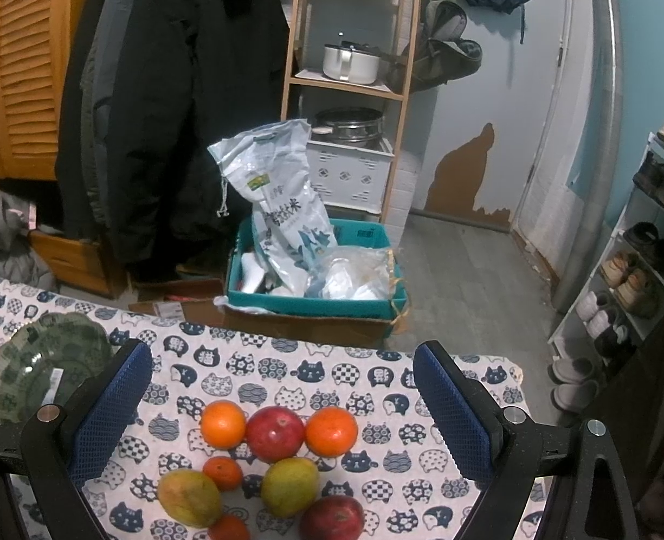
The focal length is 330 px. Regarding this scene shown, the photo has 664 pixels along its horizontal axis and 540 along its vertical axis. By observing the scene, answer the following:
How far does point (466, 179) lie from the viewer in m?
1.652

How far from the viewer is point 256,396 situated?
43.0cm

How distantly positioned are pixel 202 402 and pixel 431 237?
4.734ft

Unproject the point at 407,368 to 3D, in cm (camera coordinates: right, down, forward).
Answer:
(11.8, 15.0, 48.7)

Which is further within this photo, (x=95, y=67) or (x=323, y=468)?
(x=95, y=67)

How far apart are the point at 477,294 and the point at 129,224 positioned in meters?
1.284

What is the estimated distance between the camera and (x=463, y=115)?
1442 millimetres

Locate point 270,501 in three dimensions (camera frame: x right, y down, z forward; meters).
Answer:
(-0.054, 0.242, 0.284)

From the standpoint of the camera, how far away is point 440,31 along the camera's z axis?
669mm

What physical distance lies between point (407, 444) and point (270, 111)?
738mm

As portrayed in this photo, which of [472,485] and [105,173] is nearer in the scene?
[472,485]

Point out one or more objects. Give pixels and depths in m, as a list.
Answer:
- red apple (274,432): 0.343 m
- tablecloth (298,367): 0.470 m

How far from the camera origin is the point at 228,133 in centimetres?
61.3

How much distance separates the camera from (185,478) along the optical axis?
262mm

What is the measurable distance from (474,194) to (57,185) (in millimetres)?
1936

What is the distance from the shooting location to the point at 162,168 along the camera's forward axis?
0.590m

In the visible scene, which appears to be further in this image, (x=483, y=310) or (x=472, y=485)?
(x=483, y=310)

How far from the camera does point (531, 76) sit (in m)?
1.274
